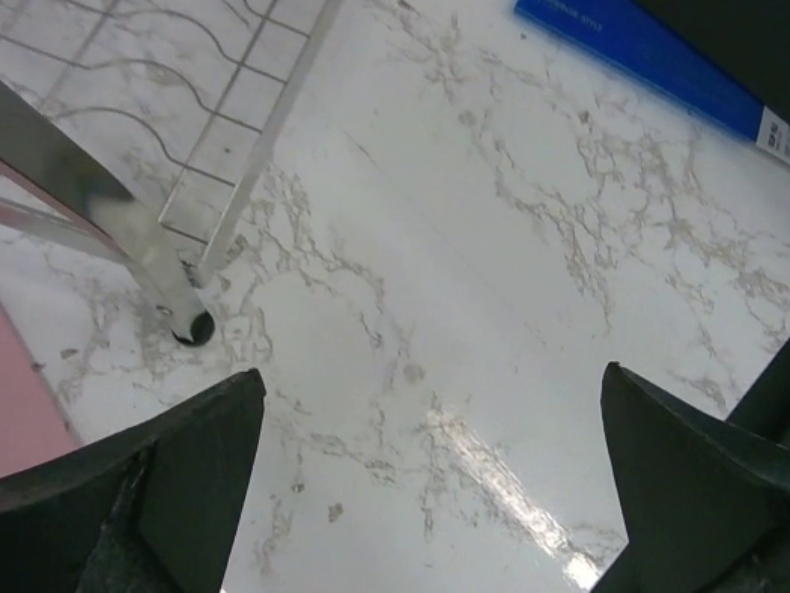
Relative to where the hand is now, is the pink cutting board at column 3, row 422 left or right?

Left, no doubt.

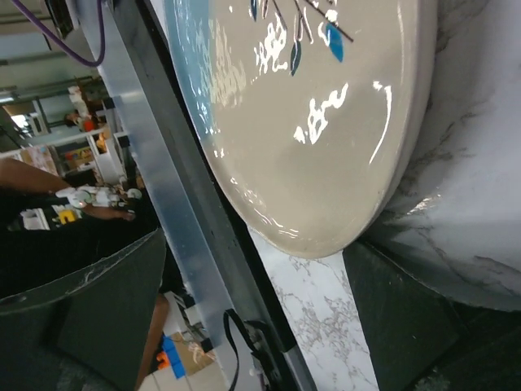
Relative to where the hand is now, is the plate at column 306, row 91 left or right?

Right, no doubt.

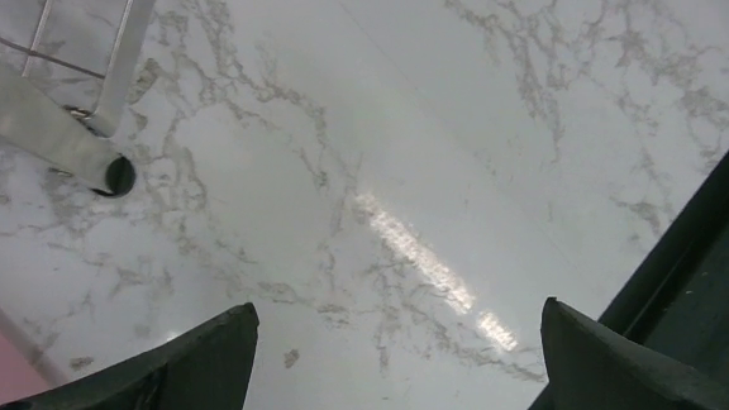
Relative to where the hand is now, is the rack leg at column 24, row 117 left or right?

Left, no doubt.

